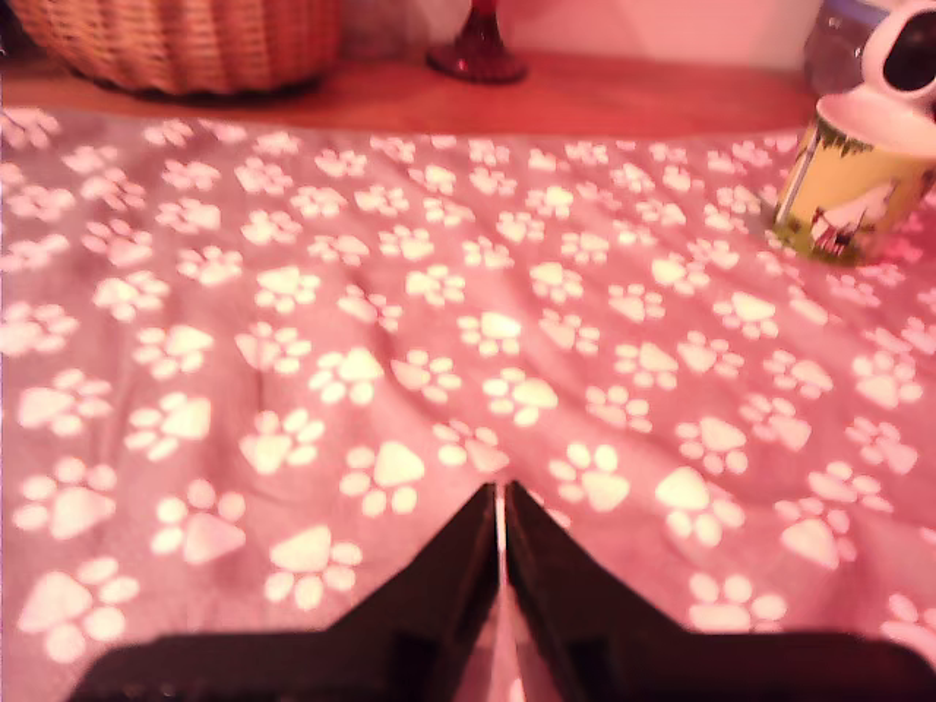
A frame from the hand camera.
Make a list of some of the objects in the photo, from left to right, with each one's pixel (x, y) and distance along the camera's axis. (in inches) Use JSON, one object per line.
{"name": "wicker basket", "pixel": [173, 47], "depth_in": 16.9}
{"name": "paw print cloth", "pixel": [250, 372], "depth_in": 11.1}
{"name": "red glass candle holder", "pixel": [478, 53], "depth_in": 22.8}
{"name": "glass jar", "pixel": [834, 47], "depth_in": 25.3}
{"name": "yellow mug", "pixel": [866, 160], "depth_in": 14.8}

